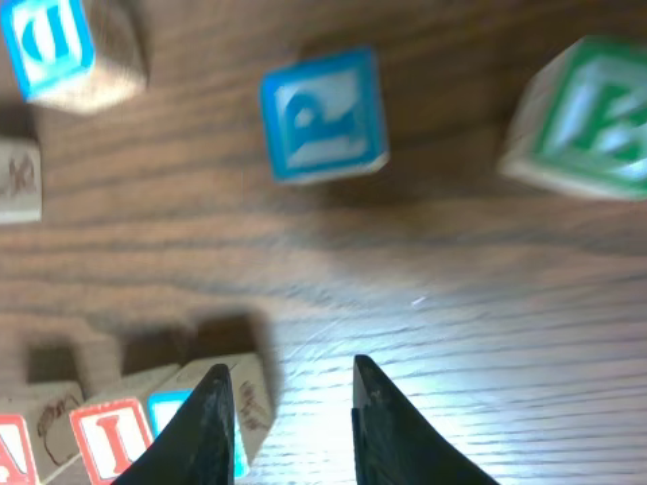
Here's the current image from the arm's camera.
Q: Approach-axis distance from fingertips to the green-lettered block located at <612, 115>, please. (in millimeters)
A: About 31 millimeters.
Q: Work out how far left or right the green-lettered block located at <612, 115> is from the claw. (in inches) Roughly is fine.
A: Right 3 inches.
